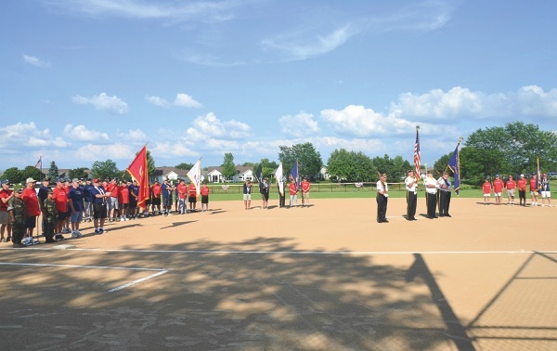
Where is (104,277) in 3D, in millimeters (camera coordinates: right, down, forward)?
(-3397, 1984, 7941)

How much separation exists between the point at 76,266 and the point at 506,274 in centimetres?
884

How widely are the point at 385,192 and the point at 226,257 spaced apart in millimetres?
9221

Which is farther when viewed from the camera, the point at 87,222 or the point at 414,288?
the point at 87,222

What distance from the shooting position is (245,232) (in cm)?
1440

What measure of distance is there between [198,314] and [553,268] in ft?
22.9

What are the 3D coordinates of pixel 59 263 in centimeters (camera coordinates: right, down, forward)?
(-507, 203, 944)

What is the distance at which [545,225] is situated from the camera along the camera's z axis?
49.6 ft

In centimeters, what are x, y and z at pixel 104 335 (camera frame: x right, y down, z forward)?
(-211, 194, 493)

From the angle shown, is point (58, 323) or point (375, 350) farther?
point (58, 323)

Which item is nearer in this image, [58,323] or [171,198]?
[58,323]

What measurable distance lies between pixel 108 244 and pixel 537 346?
11.2 metres

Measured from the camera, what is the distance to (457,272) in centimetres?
784

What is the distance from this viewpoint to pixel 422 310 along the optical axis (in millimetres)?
5684

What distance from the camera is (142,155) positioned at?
1627cm

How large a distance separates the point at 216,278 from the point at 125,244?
5.66 m

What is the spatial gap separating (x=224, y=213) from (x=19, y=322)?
17.9m

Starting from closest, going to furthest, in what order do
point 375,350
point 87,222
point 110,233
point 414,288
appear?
point 375,350
point 414,288
point 110,233
point 87,222

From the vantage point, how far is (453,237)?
1245cm

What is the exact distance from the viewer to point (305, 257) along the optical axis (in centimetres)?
959

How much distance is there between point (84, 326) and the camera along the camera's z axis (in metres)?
5.26

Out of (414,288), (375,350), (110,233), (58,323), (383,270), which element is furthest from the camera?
(110,233)

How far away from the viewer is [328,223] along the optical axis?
55.5ft
